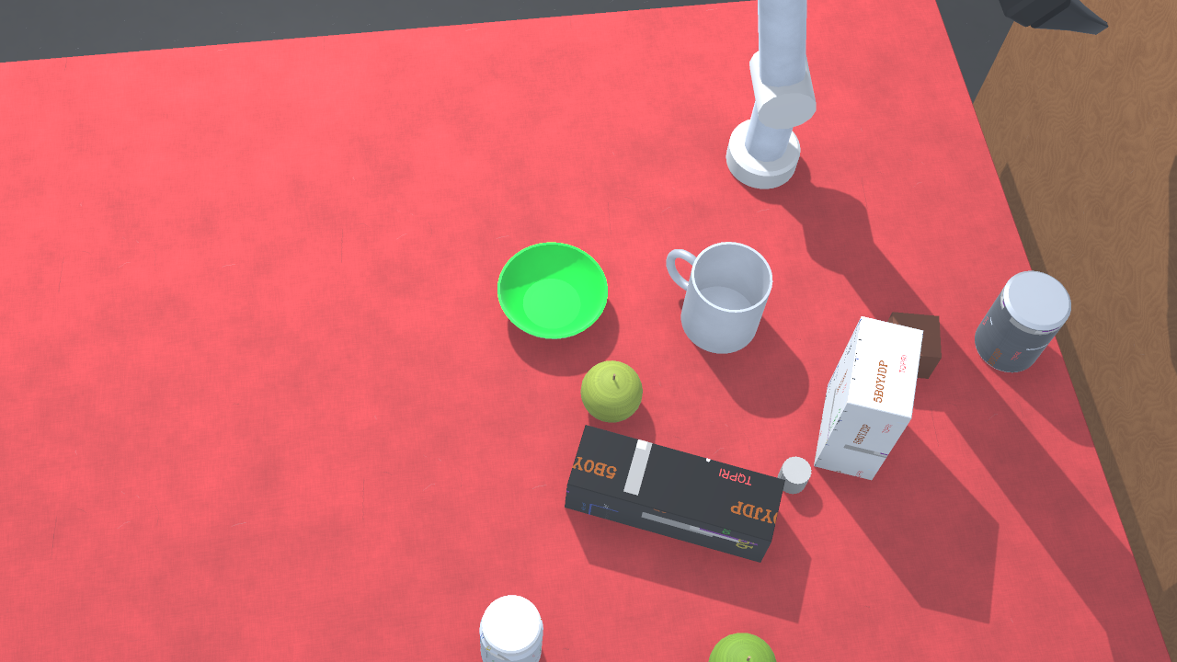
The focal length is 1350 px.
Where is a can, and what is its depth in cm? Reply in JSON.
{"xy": [1022, 321], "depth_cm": 145.0}
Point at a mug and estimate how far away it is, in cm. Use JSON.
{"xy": [726, 288], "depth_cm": 157.0}
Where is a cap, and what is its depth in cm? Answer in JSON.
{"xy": [794, 474], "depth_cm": 143.6}
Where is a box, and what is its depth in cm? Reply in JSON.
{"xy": [869, 398], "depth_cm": 133.4}
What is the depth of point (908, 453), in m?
1.49
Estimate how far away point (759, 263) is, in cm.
149.1
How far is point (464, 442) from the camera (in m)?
1.46
